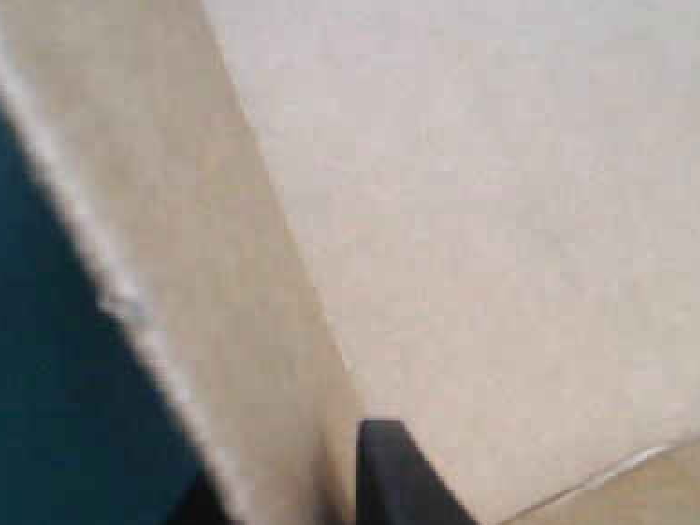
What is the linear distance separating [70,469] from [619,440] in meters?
0.126

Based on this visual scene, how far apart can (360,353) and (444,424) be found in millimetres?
27

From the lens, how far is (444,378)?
0.200 m

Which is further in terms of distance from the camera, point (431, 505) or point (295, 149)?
point (295, 149)

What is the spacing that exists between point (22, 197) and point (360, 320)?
73mm

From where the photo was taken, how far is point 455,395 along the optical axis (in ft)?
0.663

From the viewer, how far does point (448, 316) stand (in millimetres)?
198

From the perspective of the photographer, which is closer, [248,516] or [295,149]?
[248,516]

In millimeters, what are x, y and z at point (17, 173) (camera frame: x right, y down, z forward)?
(-62, -17, 165)

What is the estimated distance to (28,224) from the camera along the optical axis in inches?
6.60

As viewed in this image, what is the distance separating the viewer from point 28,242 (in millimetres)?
168

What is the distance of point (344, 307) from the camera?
189 millimetres

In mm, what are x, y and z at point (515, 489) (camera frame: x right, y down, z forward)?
(38, 53, 211)

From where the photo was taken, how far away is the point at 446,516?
0.301ft

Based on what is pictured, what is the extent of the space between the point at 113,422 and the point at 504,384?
86 millimetres

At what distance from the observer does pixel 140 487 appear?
0.187 meters

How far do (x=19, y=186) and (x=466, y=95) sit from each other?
9.1 cm

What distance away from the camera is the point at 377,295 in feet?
0.628

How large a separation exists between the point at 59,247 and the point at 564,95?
10.9cm

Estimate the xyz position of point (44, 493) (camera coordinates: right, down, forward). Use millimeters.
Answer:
(-62, 47, 182)
